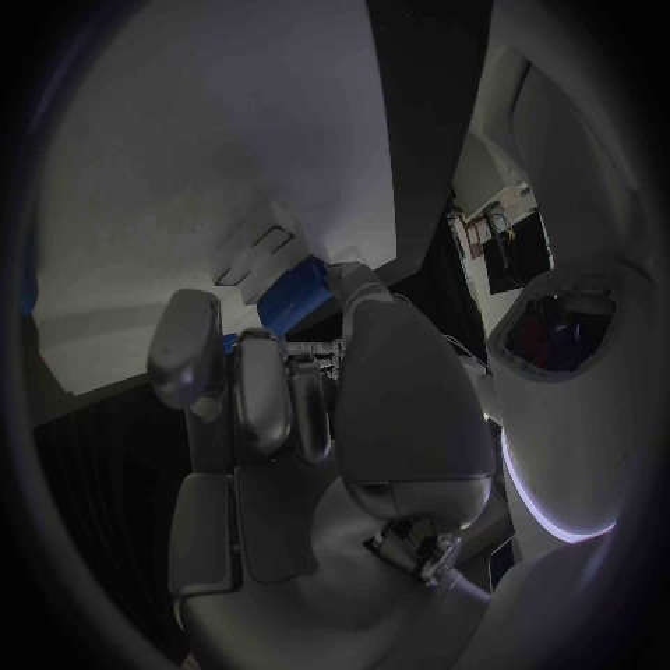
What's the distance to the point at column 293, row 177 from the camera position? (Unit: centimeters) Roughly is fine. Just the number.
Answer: 8
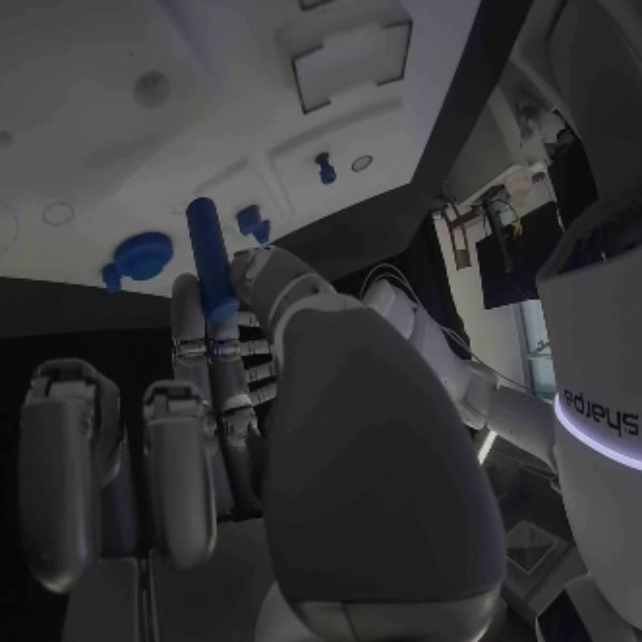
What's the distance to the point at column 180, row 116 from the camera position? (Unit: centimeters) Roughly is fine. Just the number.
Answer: 12
